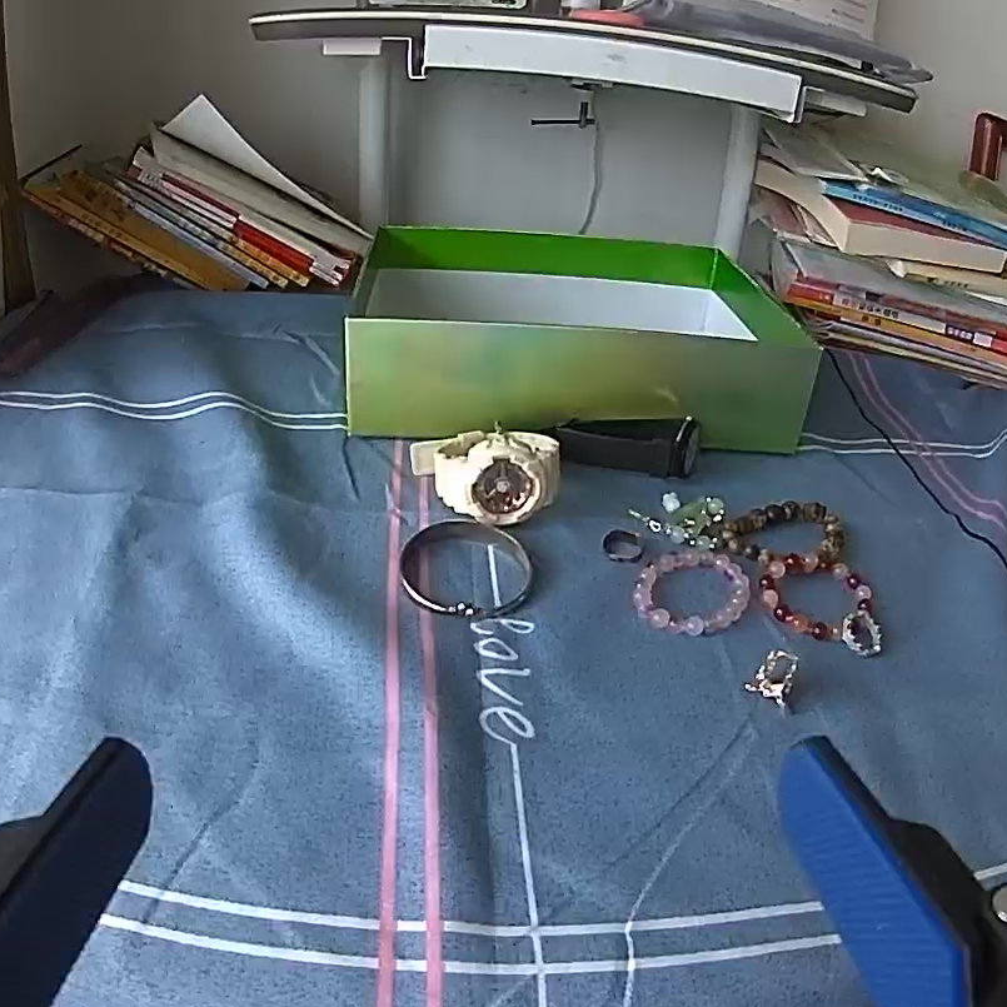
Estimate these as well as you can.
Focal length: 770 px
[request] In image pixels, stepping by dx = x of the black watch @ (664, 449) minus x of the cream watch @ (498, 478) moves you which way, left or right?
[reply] right
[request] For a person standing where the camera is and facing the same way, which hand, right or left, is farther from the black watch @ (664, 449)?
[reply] left
